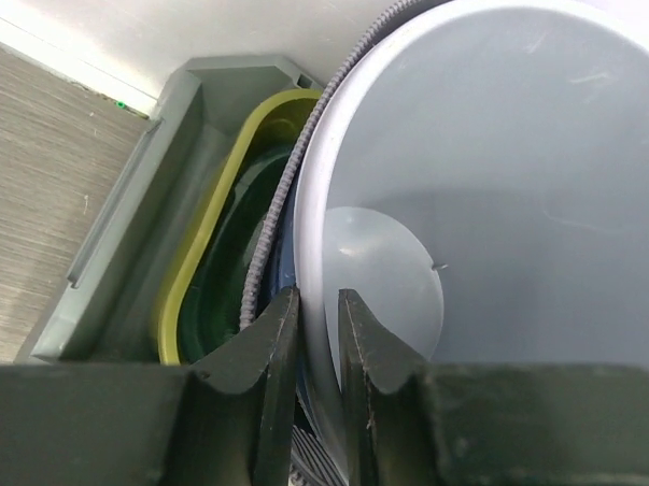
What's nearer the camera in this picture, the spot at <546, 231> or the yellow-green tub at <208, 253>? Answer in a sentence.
The spot at <546, 231> sits closer.
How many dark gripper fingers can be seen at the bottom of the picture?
There are two dark gripper fingers.
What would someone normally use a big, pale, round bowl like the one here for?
It is normally used for holding or mixing things such as food.
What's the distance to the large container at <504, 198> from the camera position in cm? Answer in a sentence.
It's 26.2cm away.
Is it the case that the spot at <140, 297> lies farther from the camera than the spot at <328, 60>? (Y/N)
Y
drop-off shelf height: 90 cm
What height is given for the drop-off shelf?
90 cm
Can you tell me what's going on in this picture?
A dark two-fingered gripper is at the rim of a large pale bowl, with a yellow-green tub, a dark green container and a grey ridged rim beside it, next to the side of a grey bin.
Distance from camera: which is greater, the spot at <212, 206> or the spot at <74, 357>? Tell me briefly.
The spot at <74, 357>.
